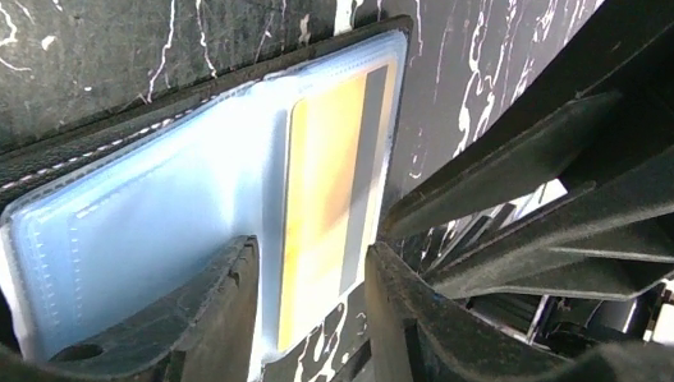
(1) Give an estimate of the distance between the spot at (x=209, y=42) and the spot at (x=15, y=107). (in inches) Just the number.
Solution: 1.7
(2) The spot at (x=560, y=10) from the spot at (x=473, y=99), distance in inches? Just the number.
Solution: 7.2
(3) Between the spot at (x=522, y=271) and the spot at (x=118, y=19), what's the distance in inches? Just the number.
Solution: 5.0
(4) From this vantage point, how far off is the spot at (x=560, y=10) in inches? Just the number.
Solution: 17.2
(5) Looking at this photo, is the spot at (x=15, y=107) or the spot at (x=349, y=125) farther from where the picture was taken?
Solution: spot at (x=349, y=125)
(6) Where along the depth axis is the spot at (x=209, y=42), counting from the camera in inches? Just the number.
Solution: 4.6
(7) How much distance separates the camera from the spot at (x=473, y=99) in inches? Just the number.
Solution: 12.3
